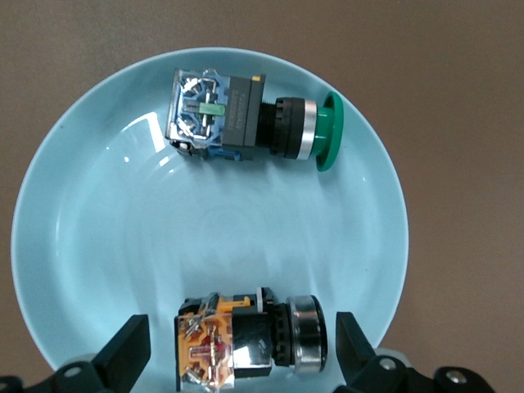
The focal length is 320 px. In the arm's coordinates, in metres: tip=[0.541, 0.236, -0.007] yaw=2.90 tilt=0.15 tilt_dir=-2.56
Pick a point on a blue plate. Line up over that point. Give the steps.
Blue plate: at (82, 246)
Where the gripper would land: (244, 319)
Offset right in the picture ≈ -0.079 m
Offset up in the picture ≈ 0.041 m
Picture right, in the arm's axes = (cos(yaw), sin(yaw)) = (cos(2.90), sin(2.90)) = (-0.971, 0.239)
Picture up, in the arm's axes = (-sin(yaw), cos(yaw)) = (-0.239, -0.971)
Move = offset right * picture right + offset up * picture up = -0.079 * (-0.971, 0.239) + 0.041 * (-0.239, -0.971) = (0.067, -0.059) m
New position = tip + move = (0.541, 0.236) + (0.067, -0.059) = (0.608, 0.177) m
Length of the move = sqrt(0.067^2 + (-0.059)^2) = 0.089 m
Lined up to begin with (within 0.02 m)? 0.089 >= 0.02, so no
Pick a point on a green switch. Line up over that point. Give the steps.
Green switch: at (246, 122)
Where the gripper would land: (244, 319)
Offset right in the picture ≈ 0.002 m
Offset up in the picture ≈ 0.095 m
Picture right, in the arm's axes = (cos(yaw), sin(yaw)) = (cos(2.90), sin(2.90)) = (-0.971, 0.239)
Picture up, in the arm's axes = (-sin(yaw), cos(yaw)) = (-0.239, -0.971)
Move = offset right * picture right + offset up * picture up = 0.002 * (-0.971, 0.239) + 0.095 * (-0.239, -0.971) = (-0.025, -0.092) m
New position = tip + move = (0.541, 0.236) + (-0.025, -0.092) = (0.516, 0.144) m
Length of the move = sqrt((-0.025)^2 + (-0.092)^2) = 0.095 m
Lined up to begin with (within 0.02 m)? 0.095 >= 0.02, so no
